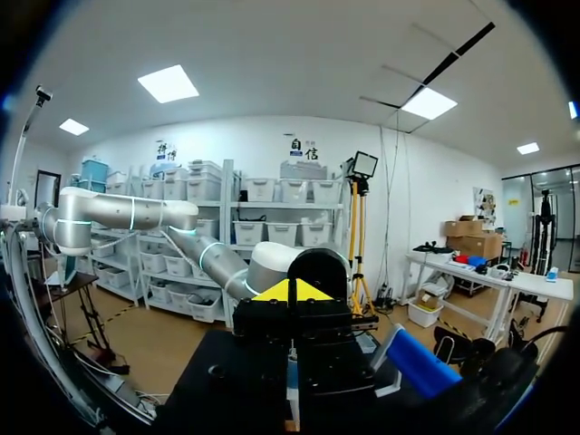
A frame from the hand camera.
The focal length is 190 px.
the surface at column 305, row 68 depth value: 1.44m
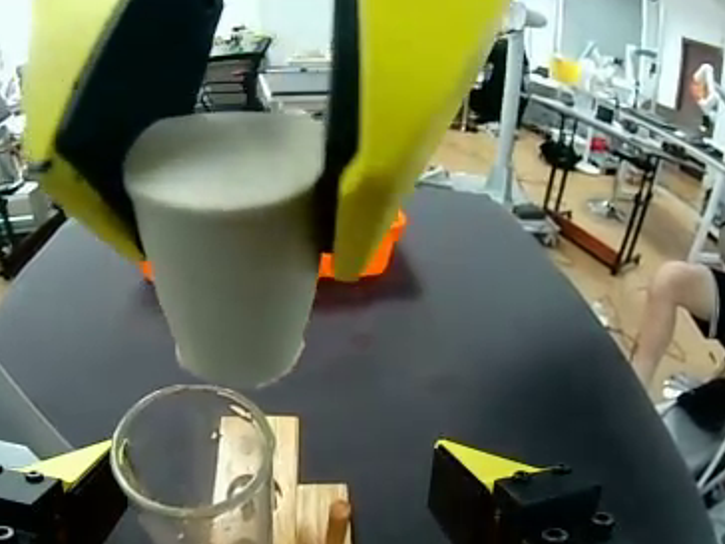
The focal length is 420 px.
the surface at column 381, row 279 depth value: 0.46m
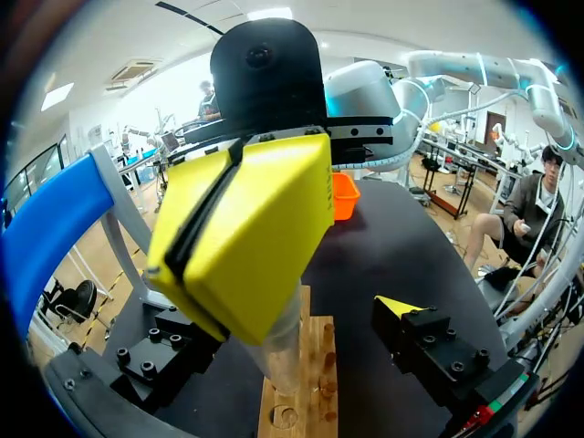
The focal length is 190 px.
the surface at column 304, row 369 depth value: 0.18m
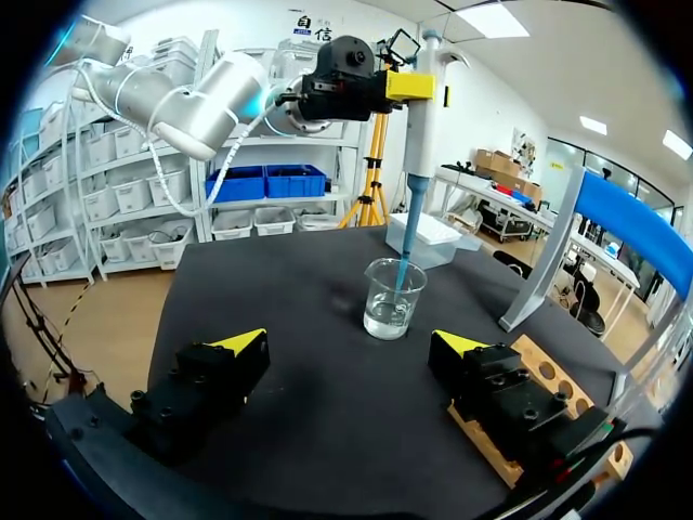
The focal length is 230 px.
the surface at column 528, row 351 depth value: 0.14m
